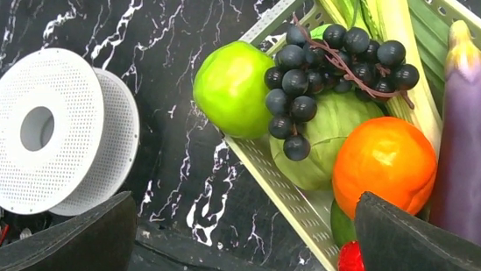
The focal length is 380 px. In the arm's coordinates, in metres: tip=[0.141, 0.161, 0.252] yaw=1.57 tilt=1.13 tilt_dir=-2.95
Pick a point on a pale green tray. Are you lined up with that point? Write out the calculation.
Pale green tray: at (289, 204)
Where the gripper would land if lowered vertically: (329, 218)
Error right in the picture ≈ -0.029 m
Error up in the picture ≈ 0.012 m
Picture right, in the arm's axes = (cos(yaw), sin(yaw)) = (cos(1.57), sin(1.57)) = (0.001, 1.000)
Picture up, in the arm's axes = (-sin(yaw), cos(yaw)) = (-1.000, 0.001)
Move = error right × picture right + error up × picture up = -0.029 × (0.001, 1.000) + 0.012 × (-1.000, 0.001) = (-0.012, -0.029) m
Target = tip + move = (0.141, 0.161) + (-0.012, -0.029) = (0.129, 0.132) m
Length of the move = √((-0.012)² + (-0.029)²) = 0.031 m
Lined up (within 0.02 m)? 0.031 ≥ 0.02, so no
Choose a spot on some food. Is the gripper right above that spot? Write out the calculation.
Food: at (385, 165)
Where the gripper would land if lowered vertically: (329, 218)
Error right in the picture ≈ 0.052 m
Error up in the picture ≈ 0.030 m
Picture right, in the arm's axes = (cos(yaw), sin(yaw)) = (cos(1.57), sin(1.57)) = (0.001, 1.000)
Picture up, in the arm's axes = (-sin(yaw), cos(yaw)) = (-1.000, 0.001)
Move = error right × picture right + error up × picture up = 0.052 × (0.001, 1.000) + 0.030 × (-1.000, 0.001) = (-0.030, 0.052) m
Target = tip + move = (0.141, 0.161) + (-0.030, 0.052) = (0.111, 0.213) m
Length of the move = √((-0.030)² + 0.052²) = 0.060 m
Lined up (within 0.02 m)? 0.060 ≥ 0.02, so no
